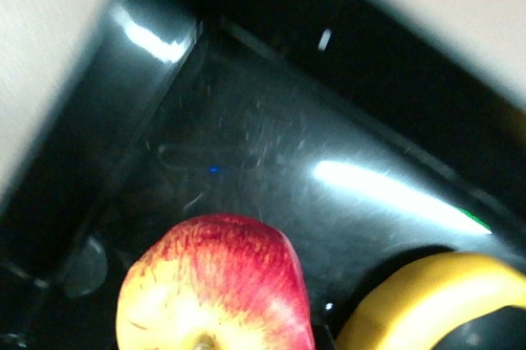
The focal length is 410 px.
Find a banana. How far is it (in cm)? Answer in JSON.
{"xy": [437, 304], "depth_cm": 21.4}
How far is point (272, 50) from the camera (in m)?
0.224
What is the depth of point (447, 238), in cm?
24.9
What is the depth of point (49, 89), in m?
0.222
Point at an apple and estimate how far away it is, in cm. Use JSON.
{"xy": [217, 336], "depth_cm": 12.1}
